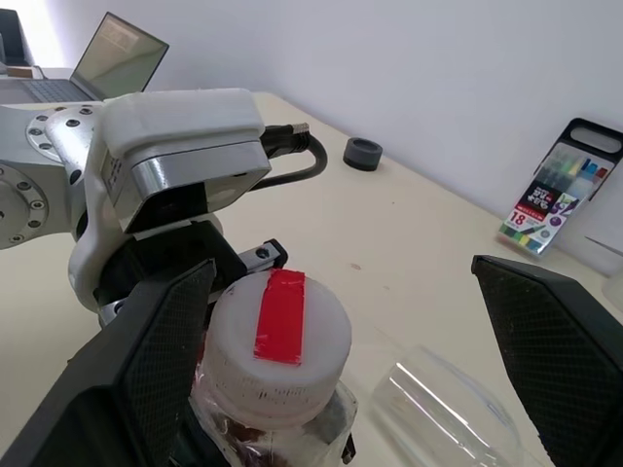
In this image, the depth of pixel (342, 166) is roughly 0.645 m.
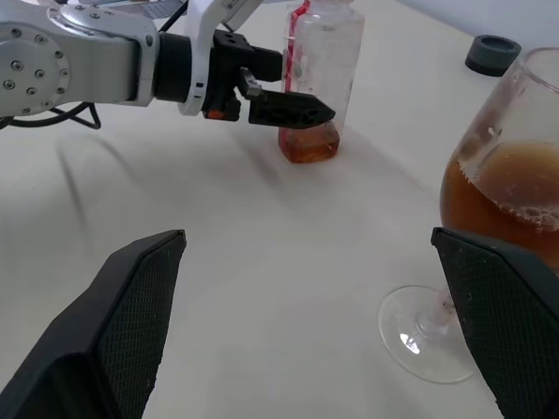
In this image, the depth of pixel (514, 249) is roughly 0.078 m.
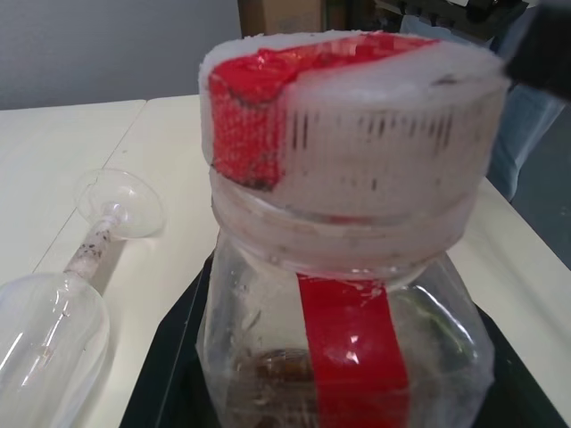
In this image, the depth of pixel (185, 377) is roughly 0.061 m.
